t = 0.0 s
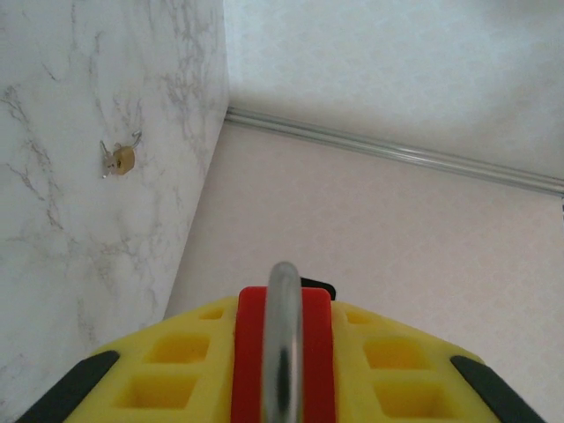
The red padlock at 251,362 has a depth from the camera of 7 cm.
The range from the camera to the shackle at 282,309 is 7 cm.
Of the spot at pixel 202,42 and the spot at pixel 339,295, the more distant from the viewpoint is the spot at pixel 339,295.
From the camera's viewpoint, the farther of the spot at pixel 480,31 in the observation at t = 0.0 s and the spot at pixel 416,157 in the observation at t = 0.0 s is the spot at pixel 416,157 in the observation at t = 0.0 s.
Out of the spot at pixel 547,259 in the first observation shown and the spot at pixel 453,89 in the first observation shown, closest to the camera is the spot at pixel 453,89 in the first observation shown.
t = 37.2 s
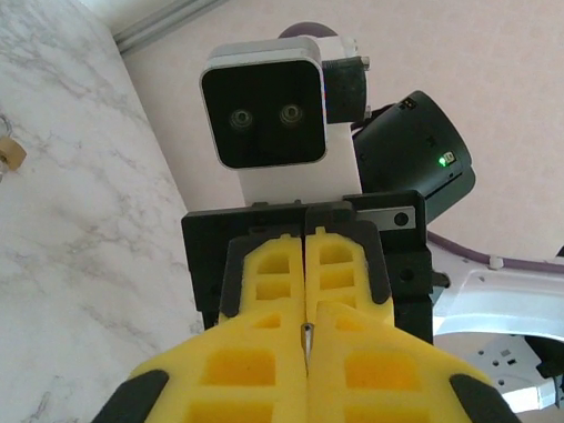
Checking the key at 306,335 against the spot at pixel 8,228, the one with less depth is the key at 306,335.
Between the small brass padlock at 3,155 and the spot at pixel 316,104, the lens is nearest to the spot at pixel 316,104.
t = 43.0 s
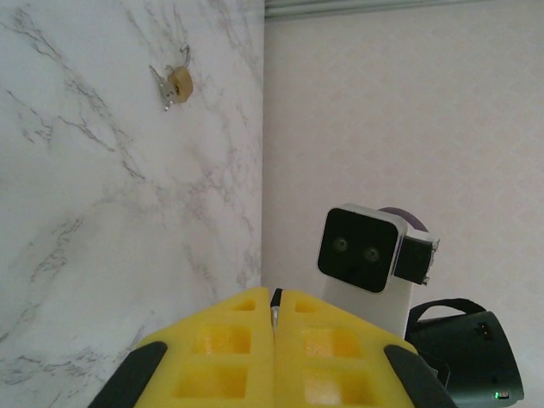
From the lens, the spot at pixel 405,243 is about 18 cm away.
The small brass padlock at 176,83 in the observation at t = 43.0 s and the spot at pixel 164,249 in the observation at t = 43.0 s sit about 14 cm from each other.
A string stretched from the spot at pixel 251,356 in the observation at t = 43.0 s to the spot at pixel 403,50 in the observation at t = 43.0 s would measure 81 cm.
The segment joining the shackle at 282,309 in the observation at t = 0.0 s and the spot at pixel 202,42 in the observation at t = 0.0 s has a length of 59 cm.
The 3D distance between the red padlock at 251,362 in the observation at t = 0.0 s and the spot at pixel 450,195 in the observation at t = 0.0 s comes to 95 cm.
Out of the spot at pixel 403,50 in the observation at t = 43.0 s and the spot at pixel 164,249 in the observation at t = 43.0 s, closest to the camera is the spot at pixel 164,249 in the observation at t = 43.0 s.
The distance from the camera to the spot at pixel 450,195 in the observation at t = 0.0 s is 91 cm.
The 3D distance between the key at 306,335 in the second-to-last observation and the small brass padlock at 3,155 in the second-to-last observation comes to 39 cm.
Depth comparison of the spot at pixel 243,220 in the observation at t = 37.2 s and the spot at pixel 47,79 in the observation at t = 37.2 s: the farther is the spot at pixel 47,79 in the observation at t = 37.2 s.
